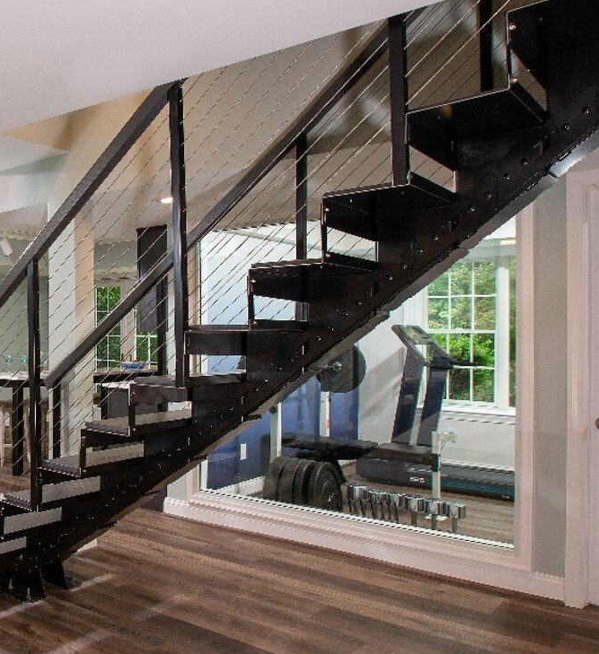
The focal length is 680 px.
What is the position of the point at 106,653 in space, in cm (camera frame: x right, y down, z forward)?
(-78, 133, 286)

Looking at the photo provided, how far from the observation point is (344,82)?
2446mm

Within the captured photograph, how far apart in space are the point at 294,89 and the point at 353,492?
249 cm

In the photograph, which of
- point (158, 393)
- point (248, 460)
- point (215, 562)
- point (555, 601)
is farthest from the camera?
point (248, 460)

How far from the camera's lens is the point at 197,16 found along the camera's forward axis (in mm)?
2016

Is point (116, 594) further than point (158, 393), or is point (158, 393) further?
point (116, 594)

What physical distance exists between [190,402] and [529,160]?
5.21 feet

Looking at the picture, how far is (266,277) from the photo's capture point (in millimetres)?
2429

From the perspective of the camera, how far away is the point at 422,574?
370 cm

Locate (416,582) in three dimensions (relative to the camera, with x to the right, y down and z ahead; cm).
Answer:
(62, 134, 359)

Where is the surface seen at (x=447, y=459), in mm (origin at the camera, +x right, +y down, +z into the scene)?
(873, 779, 3988)

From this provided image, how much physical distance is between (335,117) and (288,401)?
2107mm

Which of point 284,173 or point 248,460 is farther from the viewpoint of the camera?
point 248,460

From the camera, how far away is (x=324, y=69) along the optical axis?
12.1ft

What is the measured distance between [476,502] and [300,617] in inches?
48.5

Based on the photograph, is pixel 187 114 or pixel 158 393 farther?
pixel 187 114

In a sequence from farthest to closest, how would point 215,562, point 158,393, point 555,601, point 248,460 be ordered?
1. point 248,460
2. point 215,562
3. point 555,601
4. point 158,393

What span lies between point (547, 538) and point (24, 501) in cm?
252

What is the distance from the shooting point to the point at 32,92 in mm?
2693

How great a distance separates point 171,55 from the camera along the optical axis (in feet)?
7.60

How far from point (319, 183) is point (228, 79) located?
2.75 ft

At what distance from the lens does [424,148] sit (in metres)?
2.06

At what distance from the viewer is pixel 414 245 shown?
2.30m
